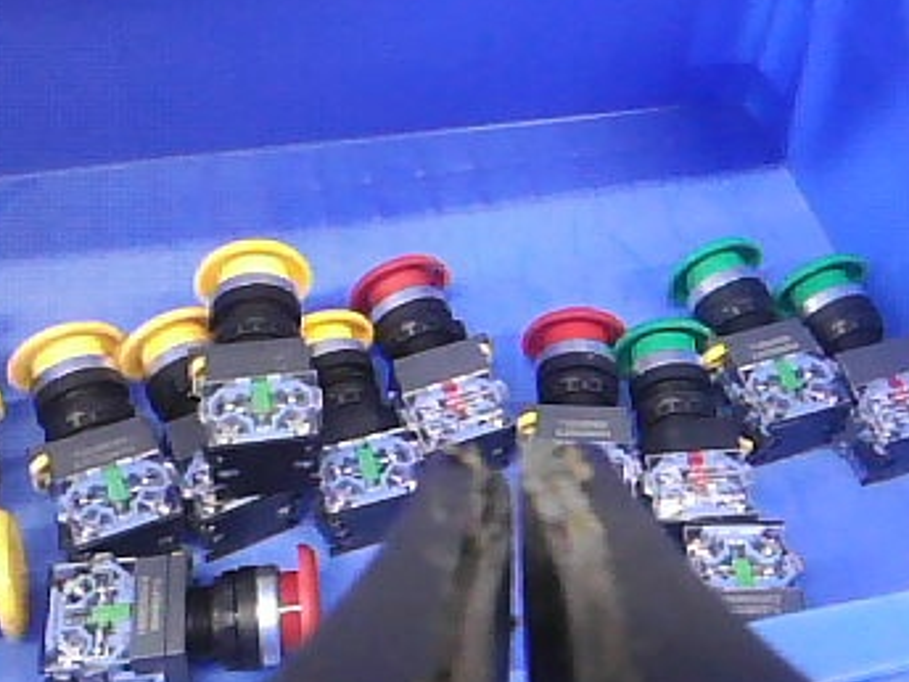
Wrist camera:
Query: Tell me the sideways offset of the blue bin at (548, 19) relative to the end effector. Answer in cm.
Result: 2.1 right
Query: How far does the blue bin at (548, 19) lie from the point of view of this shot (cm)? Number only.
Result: 52.0
